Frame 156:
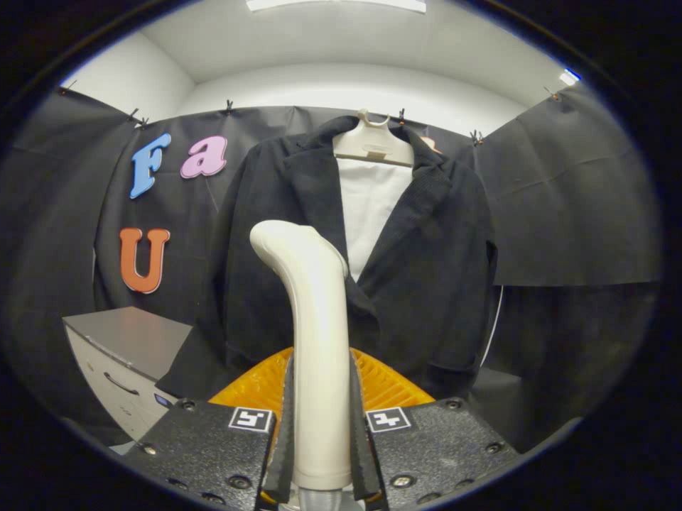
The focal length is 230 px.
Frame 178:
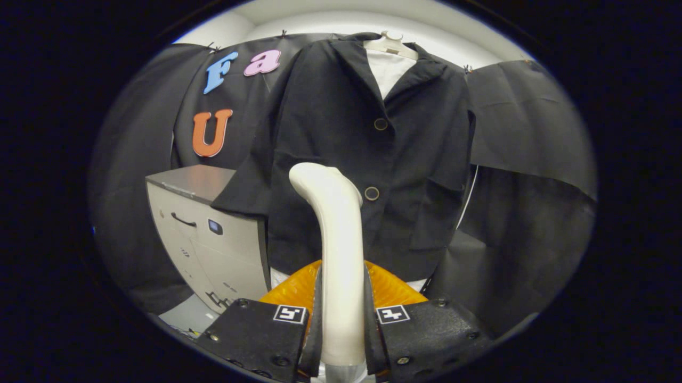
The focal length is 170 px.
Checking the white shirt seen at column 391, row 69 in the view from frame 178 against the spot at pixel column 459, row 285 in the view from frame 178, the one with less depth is the white shirt seen at column 391, row 69 in the view from frame 178.
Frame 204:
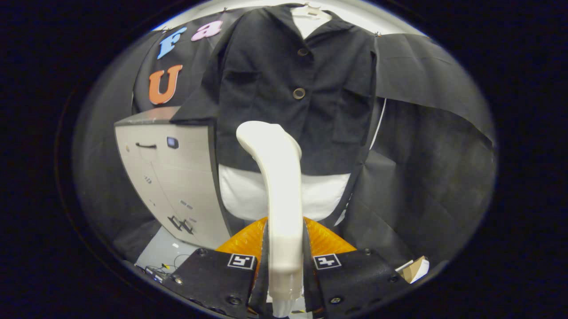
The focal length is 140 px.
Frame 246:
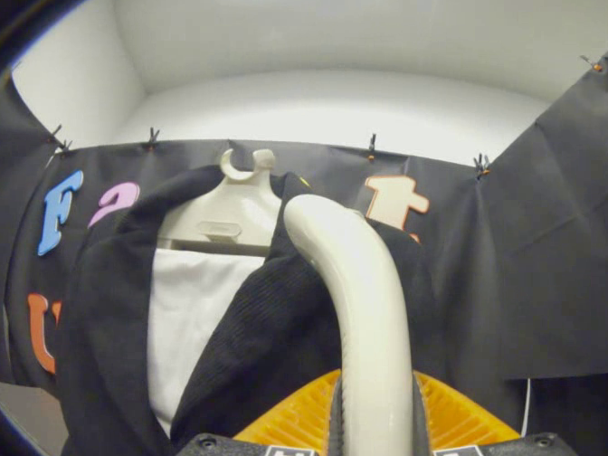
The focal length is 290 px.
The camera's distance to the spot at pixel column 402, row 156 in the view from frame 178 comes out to 27.4 cm.
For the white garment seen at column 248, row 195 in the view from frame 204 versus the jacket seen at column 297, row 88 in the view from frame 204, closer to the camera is the jacket.
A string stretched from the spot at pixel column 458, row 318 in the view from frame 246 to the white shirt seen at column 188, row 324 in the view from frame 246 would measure 66.4 cm.
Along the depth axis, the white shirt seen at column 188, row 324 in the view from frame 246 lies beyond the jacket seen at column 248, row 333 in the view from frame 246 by 3.7 cm.
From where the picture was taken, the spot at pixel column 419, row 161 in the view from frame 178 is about 27.1 cm away.
